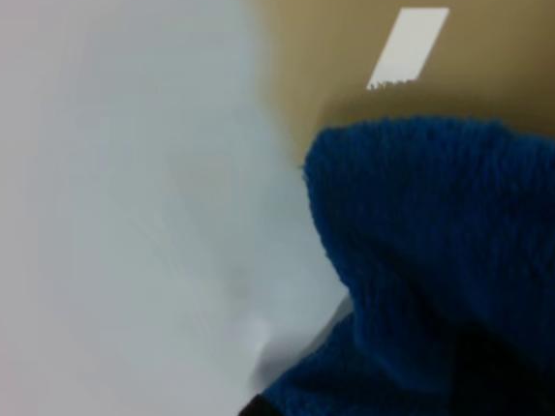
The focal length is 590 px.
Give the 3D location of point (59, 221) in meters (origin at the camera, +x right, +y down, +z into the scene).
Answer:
(-0.055, 0.003, 0.151)

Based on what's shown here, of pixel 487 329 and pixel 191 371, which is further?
pixel 191 371

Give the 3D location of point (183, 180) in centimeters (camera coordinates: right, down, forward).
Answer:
(-2.2, -0.7, 14.1)

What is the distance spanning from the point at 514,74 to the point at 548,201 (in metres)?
0.026

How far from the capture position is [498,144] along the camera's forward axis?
112 millimetres

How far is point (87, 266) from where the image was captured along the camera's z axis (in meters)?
0.154

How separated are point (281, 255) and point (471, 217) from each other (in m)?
0.047

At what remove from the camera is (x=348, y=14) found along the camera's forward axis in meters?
0.122

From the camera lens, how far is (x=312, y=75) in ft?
0.418

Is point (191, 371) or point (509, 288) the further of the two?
point (191, 371)

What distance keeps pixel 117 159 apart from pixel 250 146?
0.108ft

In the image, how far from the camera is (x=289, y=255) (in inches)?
5.62

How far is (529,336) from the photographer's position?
0.372 feet

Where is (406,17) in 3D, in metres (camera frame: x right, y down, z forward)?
(0.026, -0.039, 0.120)

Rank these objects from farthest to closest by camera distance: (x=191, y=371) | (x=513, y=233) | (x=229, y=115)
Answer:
(x=191, y=371) → (x=229, y=115) → (x=513, y=233)

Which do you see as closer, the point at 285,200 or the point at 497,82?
the point at 497,82

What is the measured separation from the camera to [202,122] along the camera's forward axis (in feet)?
0.443

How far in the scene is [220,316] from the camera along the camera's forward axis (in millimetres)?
152

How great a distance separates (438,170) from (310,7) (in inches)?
1.68

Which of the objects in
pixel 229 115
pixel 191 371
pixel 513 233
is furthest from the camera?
pixel 191 371

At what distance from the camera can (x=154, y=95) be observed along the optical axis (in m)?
0.135

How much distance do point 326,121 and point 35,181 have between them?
0.074 meters

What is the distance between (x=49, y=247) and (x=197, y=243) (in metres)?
0.040
